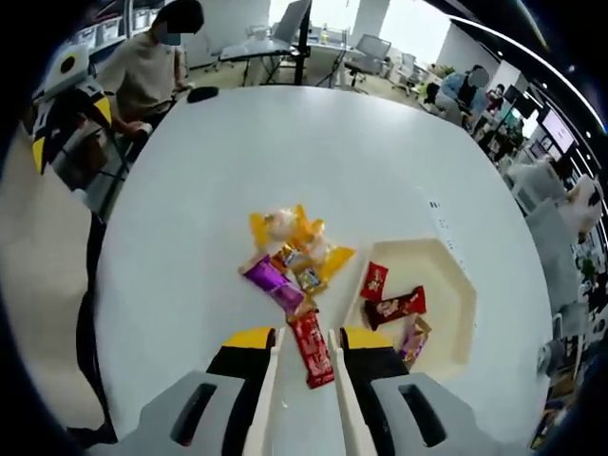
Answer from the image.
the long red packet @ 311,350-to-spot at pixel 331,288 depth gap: 0.05 meters
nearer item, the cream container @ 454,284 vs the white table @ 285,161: The cream container
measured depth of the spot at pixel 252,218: 0.24 meters
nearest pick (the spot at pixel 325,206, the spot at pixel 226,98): The spot at pixel 325,206
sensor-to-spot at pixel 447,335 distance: 0.20 meters
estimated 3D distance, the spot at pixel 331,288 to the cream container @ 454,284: 0.19 meters
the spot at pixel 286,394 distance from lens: 0.16 meters
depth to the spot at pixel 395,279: 0.24 meters
